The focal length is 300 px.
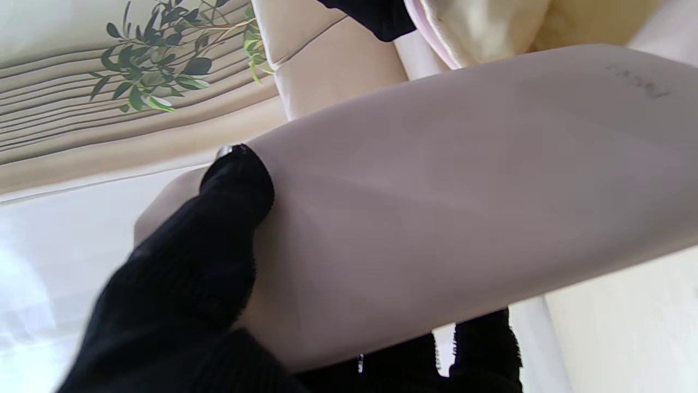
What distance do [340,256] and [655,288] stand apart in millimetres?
303

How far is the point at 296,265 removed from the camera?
3.67 inches

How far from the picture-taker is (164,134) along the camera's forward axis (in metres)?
0.544

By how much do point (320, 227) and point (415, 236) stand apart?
3.1 centimetres

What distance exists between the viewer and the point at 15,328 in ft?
1.616

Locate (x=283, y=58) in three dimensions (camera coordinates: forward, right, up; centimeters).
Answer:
(51.4, -8.8, 24.9)

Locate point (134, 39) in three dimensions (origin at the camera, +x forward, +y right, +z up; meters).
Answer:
(0.562, -0.381, 0.311)

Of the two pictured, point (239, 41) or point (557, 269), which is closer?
point (557, 269)

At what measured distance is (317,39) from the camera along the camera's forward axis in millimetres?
502

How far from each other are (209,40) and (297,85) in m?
0.208

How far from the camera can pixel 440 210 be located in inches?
3.85

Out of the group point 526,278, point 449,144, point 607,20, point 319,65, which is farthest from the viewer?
point 319,65

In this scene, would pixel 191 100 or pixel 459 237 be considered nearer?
pixel 459 237

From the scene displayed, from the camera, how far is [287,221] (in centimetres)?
10.1

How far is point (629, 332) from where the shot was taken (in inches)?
10.98

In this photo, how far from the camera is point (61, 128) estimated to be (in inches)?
20.55

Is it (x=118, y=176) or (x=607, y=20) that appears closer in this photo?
(x=607, y=20)

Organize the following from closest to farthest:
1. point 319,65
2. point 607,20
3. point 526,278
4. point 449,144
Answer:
point 526,278, point 449,144, point 607,20, point 319,65

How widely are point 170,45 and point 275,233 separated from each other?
62.7 cm

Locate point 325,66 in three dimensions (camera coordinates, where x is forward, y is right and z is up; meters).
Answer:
(0.502, -0.015, 0.229)

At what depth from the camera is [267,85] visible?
548 millimetres

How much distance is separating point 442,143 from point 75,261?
62.7 centimetres

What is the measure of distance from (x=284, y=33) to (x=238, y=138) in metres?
0.200
